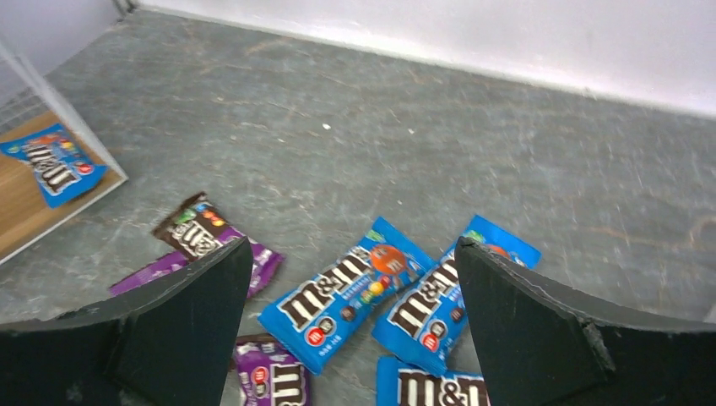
State whether the dark purple candy bag at pixel (272, 372) appears to the left or right of the gripper in the photo.
=> left
Horizontally in the frame, is the hand to the right or left of the blue packet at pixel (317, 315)?
=> right
